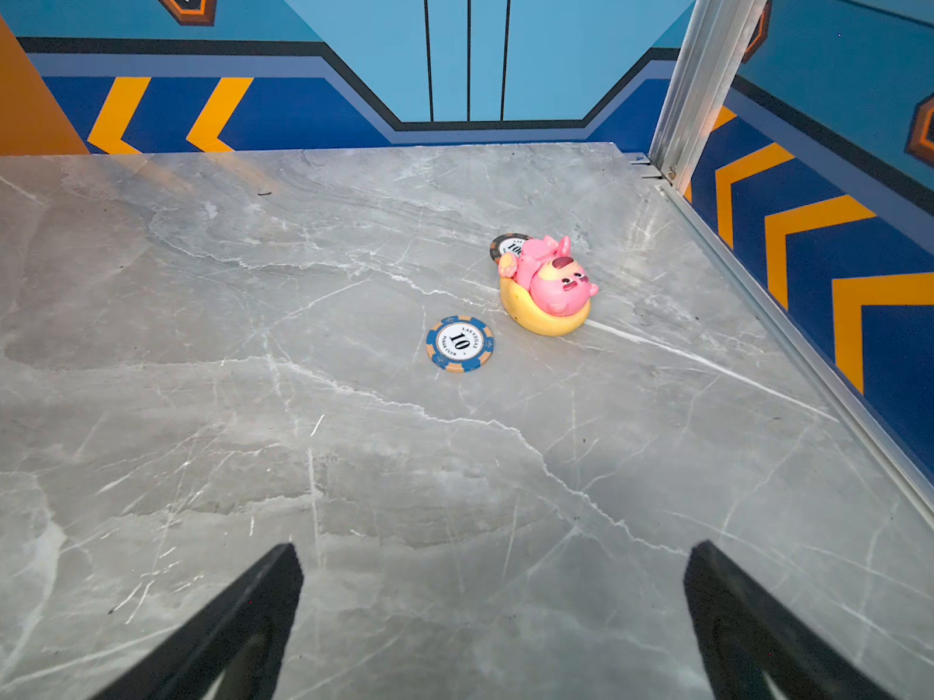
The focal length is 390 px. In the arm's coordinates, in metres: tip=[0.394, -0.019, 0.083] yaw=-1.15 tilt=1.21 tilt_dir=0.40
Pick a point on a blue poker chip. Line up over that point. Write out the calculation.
Blue poker chip: at (460, 341)
Spot straight below the gripper: (478, 622)
Offset right in the image ≈ -0.013 m
Offset up in the image ≈ 0.130 m
Image right, in the arm's axes = (cos(yaw), sin(yaw)) = (cos(-1.15), sin(-1.15)) = (0.408, -0.913)
Image up, in the arm's axes = (-sin(yaw), cos(yaw)) = (0.913, 0.408)
Move = offset right × image right + offset up × image up = -0.013 × (0.408, -0.913) + 0.130 × (0.913, 0.408) = (0.113, 0.065) m
Target = tip + move = (0.394, -0.019) + (0.113, 0.065) = (0.507, 0.046) m
Distance to move = √(0.113² + 0.065²) = 0.130 m
Lined up to begin with (within 0.02 m)? 0.130 ≥ 0.02, so no
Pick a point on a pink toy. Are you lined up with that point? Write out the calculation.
Pink toy: at (546, 270)
Spot straight below the gripper: (478, 622)
Offset right in the image ≈ 0.036 m
Offset up in the image ≈ 0.155 m
Image right, in the arm's axes = (cos(yaw), sin(yaw)) = (cos(-1.15), sin(-1.15)) = (0.408, -0.913)
Image up, in the arm's axes = (-sin(yaw), cos(yaw)) = (0.913, 0.408)
Move = offset right × image right + offset up × image up = 0.036 × (0.408, -0.913) + 0.155 × (0.913, 0.408) = (0.156, 0.030) m
Target = tip + move = (0.394, -0.019) + (0.156, 0.030) = (0.550, 0.011) m
Distance to move = √(0.156² + 0.030²) = 0.159 m
Lined up (within 0.02 m)? 0.159 ≥ 0.02, so no
